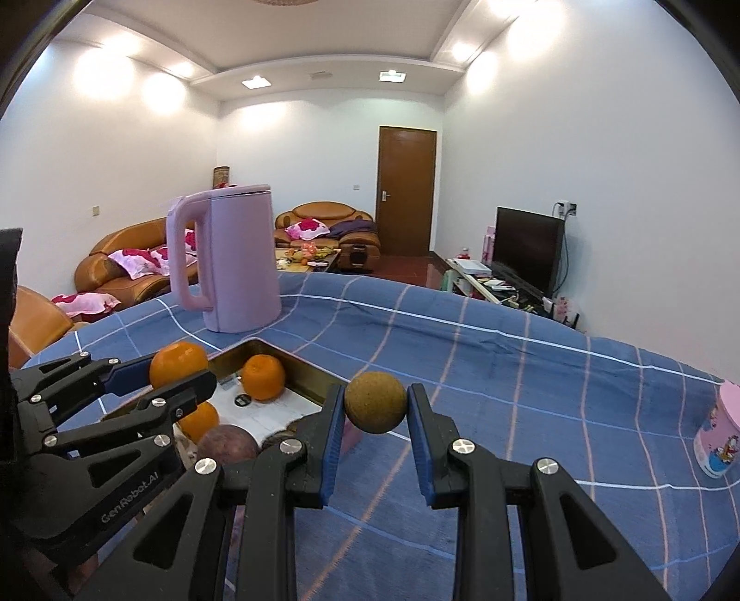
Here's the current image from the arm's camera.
The estimated depth of the tin tray at 296,363 from the camera is twenty-six centimetres.
In terms of distance to the camera, between the surface at 230,142 and the brown round fruit at 376,402 the larger belongs to the surface at 230,142.
Along the camera's viewing axis, the surface at 202,220 is thirty-two centimetres out.
The distance of the brown round fruit at 376,402 from the tin tray at 296,363 is about eighteen centimetres.
The 3D distance between the surface at 230,142 and the surface at 441,133 comes to three hundred thirty-four centimetres.
The depth of the surface at 482,229 is two hundred fifty-five centimetres.
The depth of the surface at 441,133 is three hundred sixty-four centimetres.
